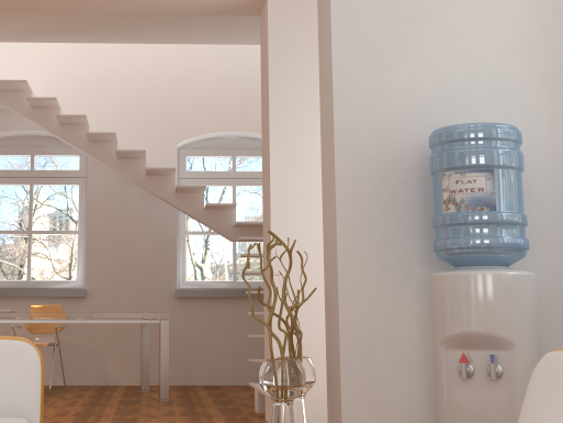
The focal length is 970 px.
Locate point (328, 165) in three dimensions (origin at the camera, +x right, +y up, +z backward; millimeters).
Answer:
(213, 212, -4486)

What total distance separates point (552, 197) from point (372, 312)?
96 centimetres

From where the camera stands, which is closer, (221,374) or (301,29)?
(301,29)

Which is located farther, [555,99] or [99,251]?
[99,251]

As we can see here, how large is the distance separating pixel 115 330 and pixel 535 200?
22.2 ft

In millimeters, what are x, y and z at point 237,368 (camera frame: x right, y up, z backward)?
(-476, -1662, -10531)

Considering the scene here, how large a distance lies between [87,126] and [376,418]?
21.0 feet

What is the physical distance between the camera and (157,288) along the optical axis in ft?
34.5

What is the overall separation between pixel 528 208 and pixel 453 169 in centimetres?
59

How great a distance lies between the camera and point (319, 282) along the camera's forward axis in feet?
22.1

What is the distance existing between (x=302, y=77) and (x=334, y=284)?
111 inches

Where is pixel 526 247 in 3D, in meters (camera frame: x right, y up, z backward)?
(0.97, -0.14, -4.00)

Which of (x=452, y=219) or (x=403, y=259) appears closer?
(x=452, y=219)

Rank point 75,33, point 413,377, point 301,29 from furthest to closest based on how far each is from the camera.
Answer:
point 75,33
point 301,29
point 413,377

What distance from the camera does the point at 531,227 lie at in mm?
4414

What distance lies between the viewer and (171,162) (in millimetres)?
10668

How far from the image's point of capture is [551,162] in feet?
14.6

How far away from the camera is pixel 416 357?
4286 mm

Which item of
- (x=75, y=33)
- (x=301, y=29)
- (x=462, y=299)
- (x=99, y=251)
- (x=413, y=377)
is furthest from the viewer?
(x=99, y=251)

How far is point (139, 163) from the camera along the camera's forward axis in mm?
9952

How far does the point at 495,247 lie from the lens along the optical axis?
3.93m

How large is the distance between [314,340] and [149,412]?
5.30ft

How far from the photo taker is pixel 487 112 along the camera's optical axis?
4446mm
